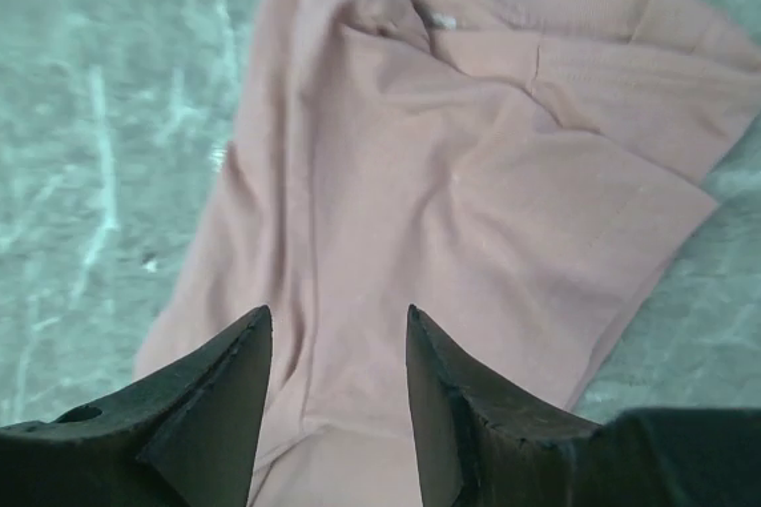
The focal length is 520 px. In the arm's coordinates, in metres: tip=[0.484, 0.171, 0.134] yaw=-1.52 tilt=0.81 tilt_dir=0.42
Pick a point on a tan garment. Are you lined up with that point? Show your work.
Tan garment: pixel (494, 172)
Going straight down, the gripper lands at: (436, 262)
Gap right in the picture ≈ 0.027 m
Gap up in the picture ≈ 0.044 m
Picture right, in the arm's axes = (cos(yaw), sin(yaw)) = (cos(-1.52), sin(-1.52)) = (0.051, -0.999)
Picture up, in the arm's axes = (-sin(yaw), cos(yaw)) = (0.999, 0.051)
Move = gap right · picture right + gap up · picture up = 0.027 · (0.051, -0.999) + 0.044 · (0.999, 0.051) = (0.045, -0.025) m
Target = tip + move = (0.484, 0.171) + (0.045, -0.025) = (0.529, 0.146) m
Length of the move = √(0.045² + (-0.025)²) = 0.051 m
Lined up (within 0.02 m)? 0.051 ≥ 0.02, so no
